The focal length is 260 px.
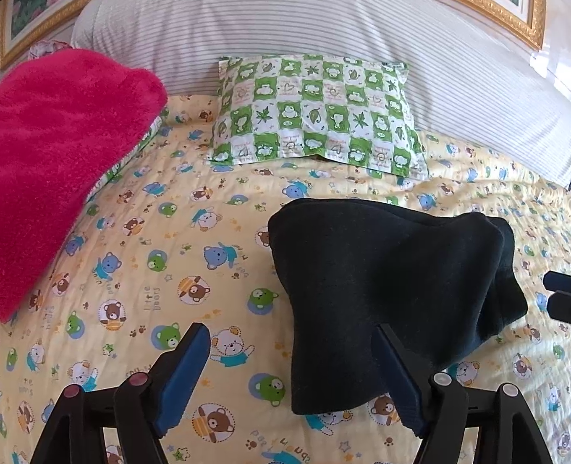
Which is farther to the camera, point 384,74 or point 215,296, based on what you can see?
point 384,74

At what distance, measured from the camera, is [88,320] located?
0.589ft

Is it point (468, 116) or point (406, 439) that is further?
point (468, 116)

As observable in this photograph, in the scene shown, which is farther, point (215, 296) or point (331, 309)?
point (215, 296)

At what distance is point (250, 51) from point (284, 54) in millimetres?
63

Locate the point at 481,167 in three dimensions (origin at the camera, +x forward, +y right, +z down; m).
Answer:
(0.415, 0.404, -0.146)

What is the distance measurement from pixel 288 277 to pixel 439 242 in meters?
0.124

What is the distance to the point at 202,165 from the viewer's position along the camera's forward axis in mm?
360

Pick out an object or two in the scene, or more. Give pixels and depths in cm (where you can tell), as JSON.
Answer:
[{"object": "green checked pillow", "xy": [317, 113], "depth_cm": 35.4}, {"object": "pink fluffy blanket", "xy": [40, 152]}, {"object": "bed", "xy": [135, 269], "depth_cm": 22.8}, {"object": "folded dark pants", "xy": [383, 277], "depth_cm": 17.1}]

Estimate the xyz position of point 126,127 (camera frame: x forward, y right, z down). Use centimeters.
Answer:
(31.0, -23.5, -16.0)

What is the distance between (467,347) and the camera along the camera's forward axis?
0.156 meters

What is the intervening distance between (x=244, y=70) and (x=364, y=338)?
42.6cm

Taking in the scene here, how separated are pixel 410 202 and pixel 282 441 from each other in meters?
0.339

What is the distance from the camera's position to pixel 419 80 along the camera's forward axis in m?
0.403

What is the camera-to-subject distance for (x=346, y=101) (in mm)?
357

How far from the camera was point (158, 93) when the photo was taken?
36.7 cm

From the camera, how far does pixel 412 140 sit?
1.261 feet

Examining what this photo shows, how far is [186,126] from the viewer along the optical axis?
456 mm
